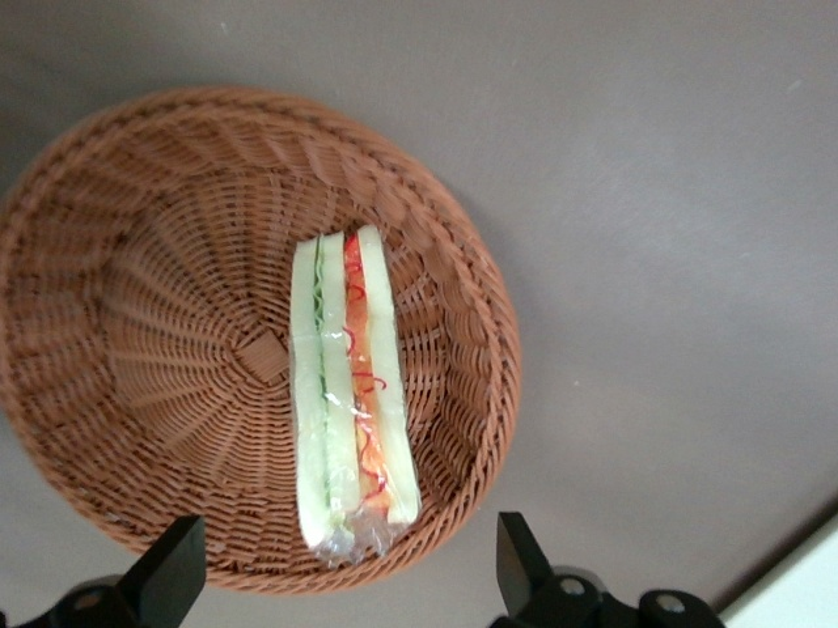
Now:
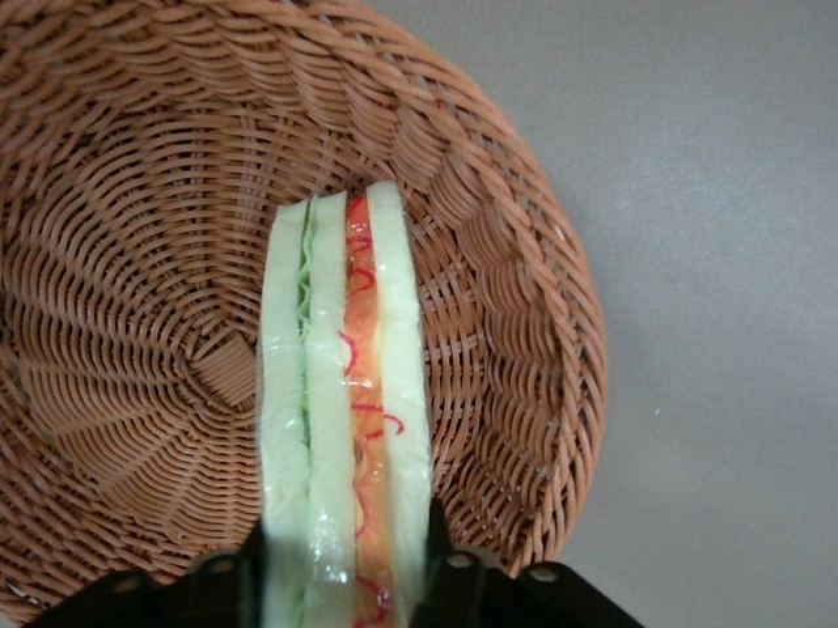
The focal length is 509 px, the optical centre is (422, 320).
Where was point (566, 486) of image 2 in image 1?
[497, 432]
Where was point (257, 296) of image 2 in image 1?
[283, 303]
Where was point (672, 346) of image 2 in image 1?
[584, 334]
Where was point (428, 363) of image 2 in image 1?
[404, 348]
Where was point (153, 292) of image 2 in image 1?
[208, 300]
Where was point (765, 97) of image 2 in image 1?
[636, 159]
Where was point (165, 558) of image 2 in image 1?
[214, 497]
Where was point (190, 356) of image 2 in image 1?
[234, 346]
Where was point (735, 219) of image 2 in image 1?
[622, 243]
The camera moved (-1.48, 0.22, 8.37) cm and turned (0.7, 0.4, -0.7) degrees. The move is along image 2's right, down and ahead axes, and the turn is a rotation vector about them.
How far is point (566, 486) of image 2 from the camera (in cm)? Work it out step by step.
In image 1: (497, 432)
Lens distortion: small
Corrected for the turn = (497, 432) rotated by (-0.7, -0.4, 0.7) degrees = (492, 439)
Parallax in x = 492 - 566 = -74 px
Pixels from centre = 492 - 422 = 70 px
Depth = (focal length * move right - pixels from centre * move ahead) / parallax = (509 * (-1.48) - 70 * 8.37) / (-74) = (-753.32 - 585.9) / (-74) = -1339.22 / (-74) = 18.1 cm
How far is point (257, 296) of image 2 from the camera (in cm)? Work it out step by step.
In image 1: (283, 303)
Lens distortion: small
Corrected for the turn = (283, 303) rotated by (-0.7, -0.4, 0.7) degrees = (279, 307)
Parallax in x = 279 - 257 = 22 px
Pixels from centre = 279 - 422 = -143 px
Depth = (focal length * move right - pixels from centre * move ahead) / parallax = (509 * (-1.48) - (-143) * 8.37) / 22 = (-753.32 - (-1196.91)) / 22 = 443.59 / 22 = 20.2 cm
